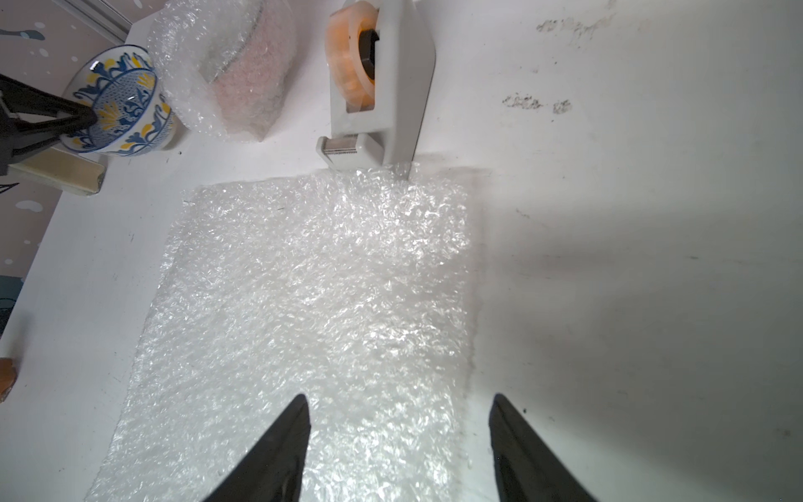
is it lined up with the bubble wrap near (x=313, y=297) within 5 cm or not
Write 1 for yes and 0 for no. 0
How far is the bubble wrap near (x=313, y=297) from where the picture was taken? (Unit: cm) Just the number. 20.0
